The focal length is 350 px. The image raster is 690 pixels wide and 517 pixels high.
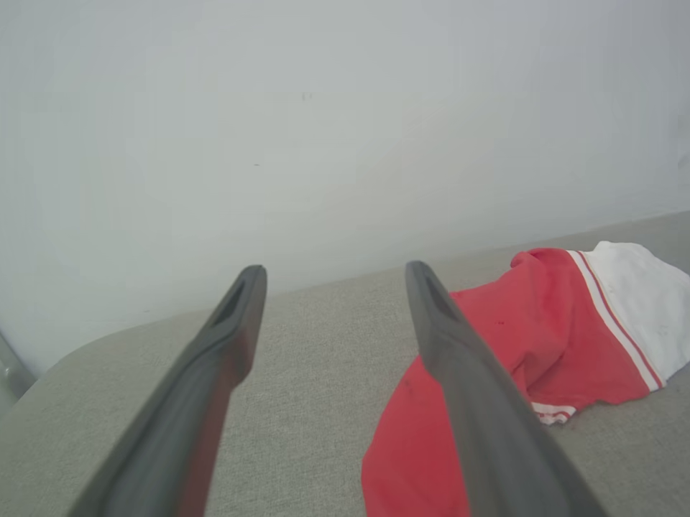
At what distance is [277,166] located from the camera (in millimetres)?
587

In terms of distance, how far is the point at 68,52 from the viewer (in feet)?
1.604

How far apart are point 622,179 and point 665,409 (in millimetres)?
614

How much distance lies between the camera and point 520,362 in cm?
23.4

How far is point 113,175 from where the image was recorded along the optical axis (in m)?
0.563

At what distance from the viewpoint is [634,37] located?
1.885ft

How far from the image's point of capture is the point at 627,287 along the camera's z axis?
30.9 cm

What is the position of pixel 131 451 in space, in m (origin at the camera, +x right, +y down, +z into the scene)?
(-0.035, 0.032, 0.058)

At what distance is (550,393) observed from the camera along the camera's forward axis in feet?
0.855

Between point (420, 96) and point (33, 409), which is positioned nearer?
point (33, 409)

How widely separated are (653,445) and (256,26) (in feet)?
2.110

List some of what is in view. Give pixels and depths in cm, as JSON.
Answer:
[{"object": "garment", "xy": [543, 345], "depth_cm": 24.5}]

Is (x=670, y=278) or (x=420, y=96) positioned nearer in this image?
(x=670, y=278)

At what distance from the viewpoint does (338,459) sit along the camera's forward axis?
0.253 metres

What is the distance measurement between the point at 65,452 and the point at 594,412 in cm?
43.5

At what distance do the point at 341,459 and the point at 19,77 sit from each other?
0.670 meters

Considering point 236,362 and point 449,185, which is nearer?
point 236,362

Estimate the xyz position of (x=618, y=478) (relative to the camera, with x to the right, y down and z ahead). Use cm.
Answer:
(16.9, 13.7, 20.8)
